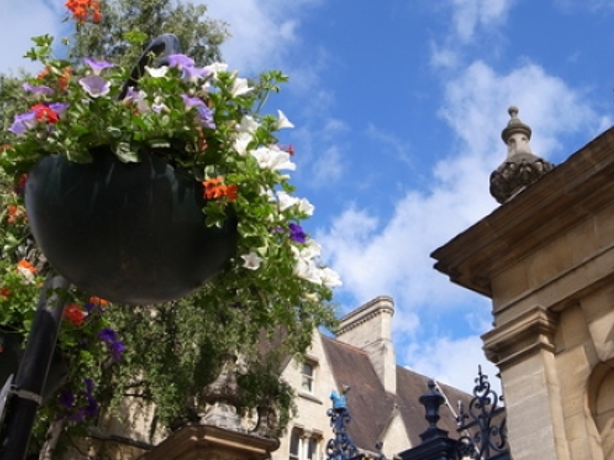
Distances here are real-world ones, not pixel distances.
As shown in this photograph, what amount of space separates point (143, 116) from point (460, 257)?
392cm

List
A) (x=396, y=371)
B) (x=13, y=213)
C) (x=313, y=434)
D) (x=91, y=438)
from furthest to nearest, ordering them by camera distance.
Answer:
1. (x=396, y=371)
2. (x=313, y=434)
3. (x=91, y=438)
4. (x=13, y=213)

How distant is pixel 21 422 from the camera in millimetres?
2301

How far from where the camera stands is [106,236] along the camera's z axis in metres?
2.24

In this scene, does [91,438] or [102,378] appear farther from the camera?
[91,438]

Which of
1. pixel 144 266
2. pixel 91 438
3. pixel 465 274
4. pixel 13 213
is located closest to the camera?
pixel 144 266

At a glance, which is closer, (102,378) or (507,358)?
(507,358)

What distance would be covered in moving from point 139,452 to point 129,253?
19.4m

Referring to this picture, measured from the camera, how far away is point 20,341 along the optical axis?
10.1 feet

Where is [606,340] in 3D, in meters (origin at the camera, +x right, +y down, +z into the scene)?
(1.91, 0.71, 4.78)

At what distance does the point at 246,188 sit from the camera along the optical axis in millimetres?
2581

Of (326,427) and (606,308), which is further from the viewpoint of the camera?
(326,427)

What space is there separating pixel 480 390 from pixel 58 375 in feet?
11.8

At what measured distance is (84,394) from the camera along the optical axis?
3.70m

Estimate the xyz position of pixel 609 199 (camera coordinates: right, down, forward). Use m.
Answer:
(2.04, -0.21, 5.09)

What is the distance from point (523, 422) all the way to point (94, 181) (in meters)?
3.73

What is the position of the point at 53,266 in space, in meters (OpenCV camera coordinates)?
(-0.80, 0.12, 2.48)

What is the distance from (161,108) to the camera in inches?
100.0

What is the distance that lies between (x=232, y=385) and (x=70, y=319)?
21.9 feet

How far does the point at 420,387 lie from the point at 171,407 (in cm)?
2146

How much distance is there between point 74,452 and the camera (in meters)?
19.2

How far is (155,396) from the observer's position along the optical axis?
13.9 m

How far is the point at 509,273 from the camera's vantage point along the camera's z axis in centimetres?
570
